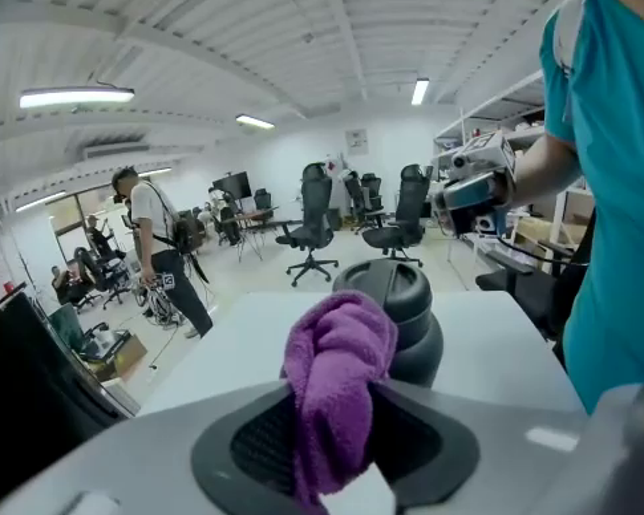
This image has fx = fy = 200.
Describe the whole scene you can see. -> You are in a bright white room with ceiling lights, black office chairs and shelves on the right. A purple cloth is between your gripper's jaws, with a dark lidded container just behind it on a white table. Someone in a teal top stands close by on the right holding a device, while a person in a white shirt stands on the left holding cables and others are farther back.
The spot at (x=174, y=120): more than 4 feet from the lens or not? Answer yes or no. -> Yes.
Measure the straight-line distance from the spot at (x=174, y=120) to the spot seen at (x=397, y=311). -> Best guess: 15.7 feet.
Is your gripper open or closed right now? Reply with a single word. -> Closed
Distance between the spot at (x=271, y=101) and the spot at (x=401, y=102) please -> 9.2 feet
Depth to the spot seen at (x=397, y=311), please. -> 0.5 feet from the camera.
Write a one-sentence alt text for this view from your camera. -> A gripper holds a purple cloth in front of a dark lidded container on a white table, with people and office chairs in the room beyond.
